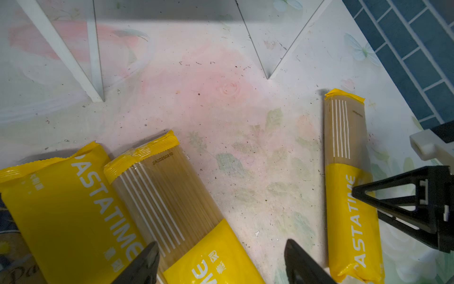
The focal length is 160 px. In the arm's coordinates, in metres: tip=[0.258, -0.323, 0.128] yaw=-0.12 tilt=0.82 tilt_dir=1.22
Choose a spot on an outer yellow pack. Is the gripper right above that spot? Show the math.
Outer yellow pack: at (79, 231)
Where the gripper would land: (198, 231)
Gap right in the image ≈ -0.118 m
Gap up in the image ≈ 0.004 m
Image right, in the arm's axes = (cos(yaw), sin(yaw)) = (cos(-0.12), sin(-0.12)) = (0.993, -0.120)
Image up, in the arm's axes = (-sin(yaw), cos(yaw)) = (0.120, 0.993)
Move = gap right × image right + gap up × image up = -0.118 × (0.993, -0.120) + 0.004 × (0.120, 0.993) = (-0.117, 0.018) m
Goal = tip + move = (0.258, -0.323) + (-0.117, 0.018) = (0.141, -0.305) m
Length of the move = √((-0.117)² + 0.018²) = 0.118 m
Lined up (within 0.02 m)? 0.118 ≥ 0.02, so no
